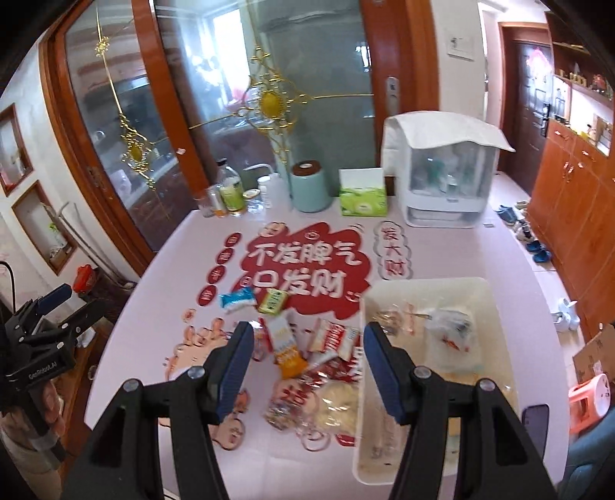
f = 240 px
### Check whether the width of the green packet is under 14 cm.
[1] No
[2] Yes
2

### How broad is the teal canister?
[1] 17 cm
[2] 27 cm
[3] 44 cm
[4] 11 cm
4

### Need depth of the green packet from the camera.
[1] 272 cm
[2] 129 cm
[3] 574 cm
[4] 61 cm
4

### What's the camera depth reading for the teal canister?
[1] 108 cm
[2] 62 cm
2

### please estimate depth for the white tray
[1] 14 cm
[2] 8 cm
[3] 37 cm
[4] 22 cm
3

